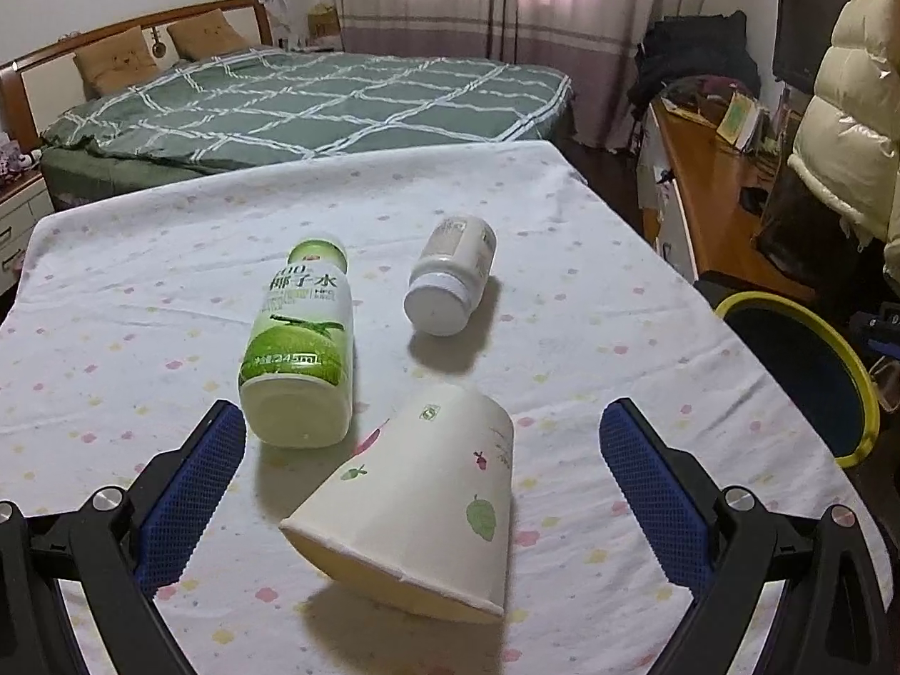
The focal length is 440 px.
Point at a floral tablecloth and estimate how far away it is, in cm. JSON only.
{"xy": [136, 316], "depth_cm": 28.5}
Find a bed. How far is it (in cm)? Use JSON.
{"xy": [315, 100], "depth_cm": 149.8}
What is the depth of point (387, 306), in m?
0.301
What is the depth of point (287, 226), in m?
0.385
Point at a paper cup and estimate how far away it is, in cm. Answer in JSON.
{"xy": [421, 500], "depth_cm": 13.6}
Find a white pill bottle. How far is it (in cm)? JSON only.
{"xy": [451, 279], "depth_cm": 26.3}
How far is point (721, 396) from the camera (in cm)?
23.1
